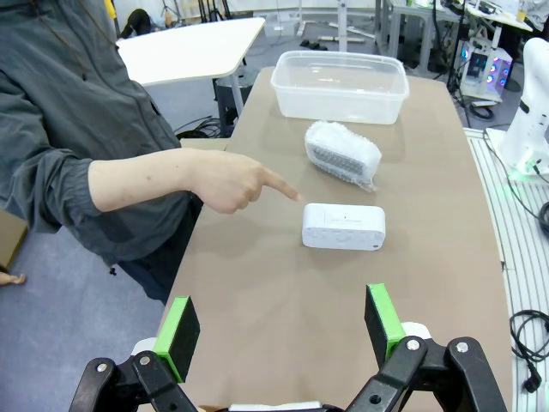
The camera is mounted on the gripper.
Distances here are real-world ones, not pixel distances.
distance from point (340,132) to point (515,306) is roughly 0.566 m
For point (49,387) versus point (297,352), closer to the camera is point (297,352).
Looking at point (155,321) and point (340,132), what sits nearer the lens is point (340,132).
